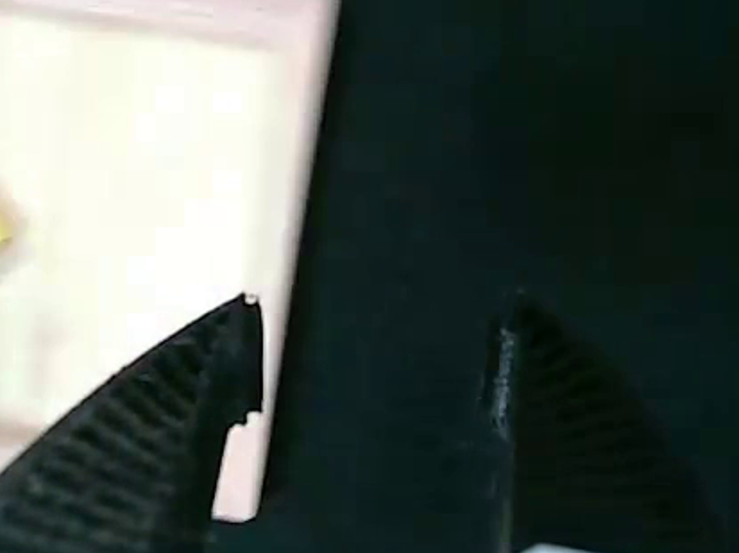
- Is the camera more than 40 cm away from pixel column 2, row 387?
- Nope
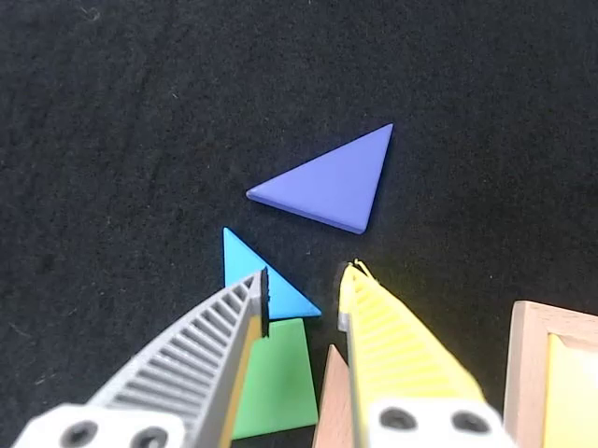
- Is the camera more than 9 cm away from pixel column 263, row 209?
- Yep
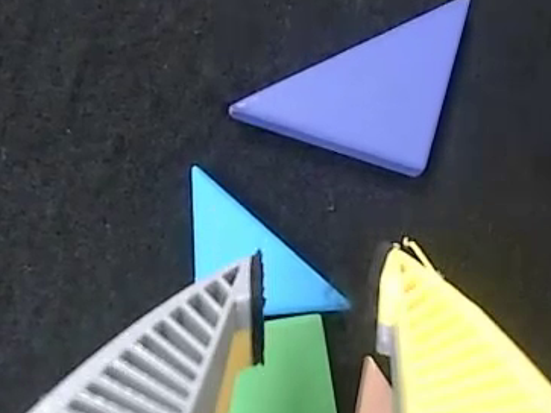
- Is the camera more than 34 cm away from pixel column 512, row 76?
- Nope
